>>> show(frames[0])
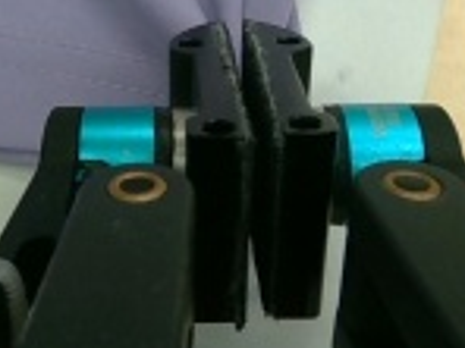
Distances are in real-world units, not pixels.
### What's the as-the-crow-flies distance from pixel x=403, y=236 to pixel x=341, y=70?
About 6.7 cm apart.

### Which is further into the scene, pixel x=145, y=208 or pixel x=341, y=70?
Farther: pixel x=341, y=70

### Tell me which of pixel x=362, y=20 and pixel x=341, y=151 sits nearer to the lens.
Pixel x=341, y=151 is in front.

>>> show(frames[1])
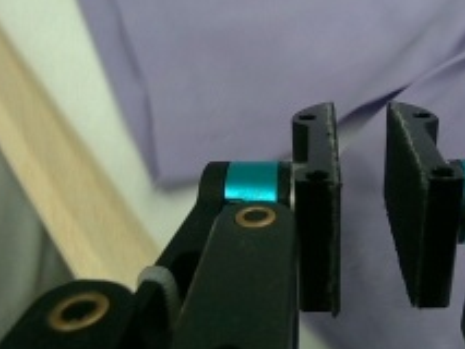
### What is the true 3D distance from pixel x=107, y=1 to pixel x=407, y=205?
Close to 15.2 cm.

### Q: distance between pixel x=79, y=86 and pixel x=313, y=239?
approx 12.2 cm

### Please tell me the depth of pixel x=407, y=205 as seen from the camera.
9.2 cm from the camera.

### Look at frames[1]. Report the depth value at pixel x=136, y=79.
Depth: 17.4 cm.

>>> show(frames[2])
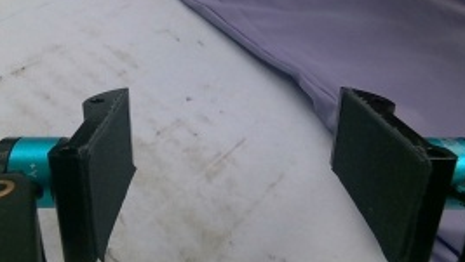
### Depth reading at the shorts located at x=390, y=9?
Maybe 26.7 cm.

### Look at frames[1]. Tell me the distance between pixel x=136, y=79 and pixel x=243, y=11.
The distance is about 4.7 cm.

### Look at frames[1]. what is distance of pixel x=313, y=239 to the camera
8.7 cm.

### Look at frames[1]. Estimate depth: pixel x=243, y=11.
18.1 cm or so.

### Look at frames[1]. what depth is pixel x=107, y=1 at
The camera is 19.6 cm from pixel x=107, y=1.

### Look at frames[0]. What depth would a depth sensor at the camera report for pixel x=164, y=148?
Close to 8.5 cm.

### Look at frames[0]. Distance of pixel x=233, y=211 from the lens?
Approximately 8.6 cm.

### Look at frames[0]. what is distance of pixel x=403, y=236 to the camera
It's roughly 6.6 cm from the lens.

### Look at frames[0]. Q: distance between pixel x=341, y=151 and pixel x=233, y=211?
That's roughly 1.5 cm.

